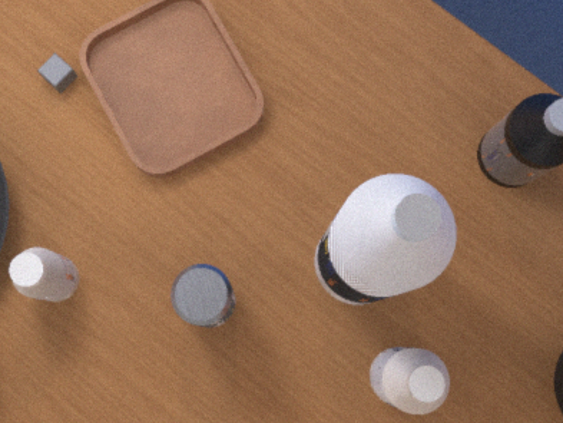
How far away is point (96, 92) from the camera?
2.724 feet

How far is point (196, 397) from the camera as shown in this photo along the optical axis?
0.81 metres

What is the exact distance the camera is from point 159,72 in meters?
0.85

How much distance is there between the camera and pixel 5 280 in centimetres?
81.9

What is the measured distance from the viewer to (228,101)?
853 mm

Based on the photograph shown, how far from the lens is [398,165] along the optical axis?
0.85 metres

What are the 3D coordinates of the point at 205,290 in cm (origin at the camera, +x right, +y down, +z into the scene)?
(-6.5, 6.7, 69.1)

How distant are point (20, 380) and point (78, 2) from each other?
404mm

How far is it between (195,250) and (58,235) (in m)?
0.14

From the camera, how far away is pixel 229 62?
0.86 meters

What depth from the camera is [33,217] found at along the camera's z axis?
83.0 cm

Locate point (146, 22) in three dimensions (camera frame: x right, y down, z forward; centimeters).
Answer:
(-14.5, -20.3, 86.3)

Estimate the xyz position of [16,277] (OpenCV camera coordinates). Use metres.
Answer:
(-0.236, 0.058, 0.709)

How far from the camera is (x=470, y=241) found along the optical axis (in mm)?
841
